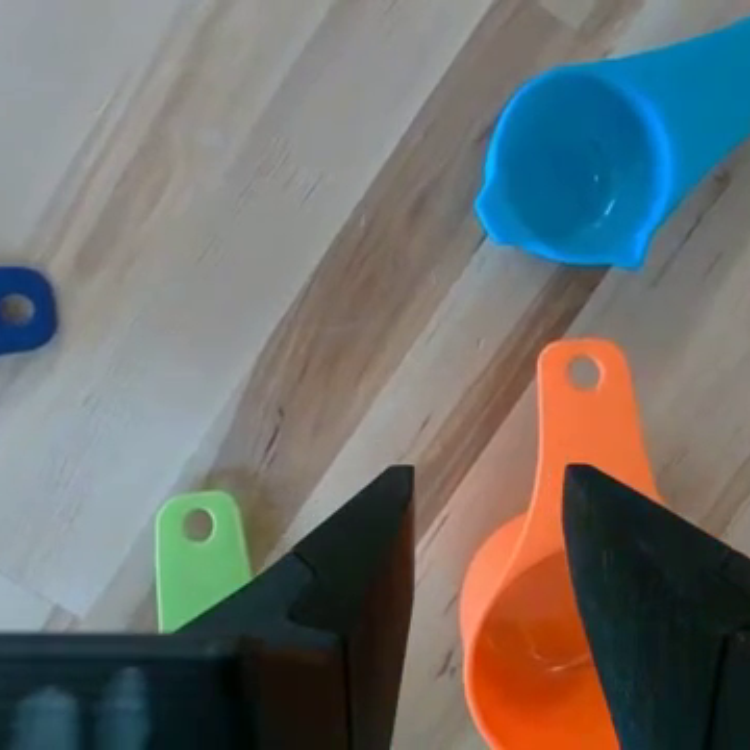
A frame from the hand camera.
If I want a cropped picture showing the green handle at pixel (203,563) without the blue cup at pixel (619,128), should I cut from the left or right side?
right
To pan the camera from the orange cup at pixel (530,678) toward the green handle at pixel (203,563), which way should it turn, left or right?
left
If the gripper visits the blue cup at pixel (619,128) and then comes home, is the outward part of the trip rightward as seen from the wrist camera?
yes
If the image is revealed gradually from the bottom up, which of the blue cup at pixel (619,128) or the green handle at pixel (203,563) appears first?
the green handle
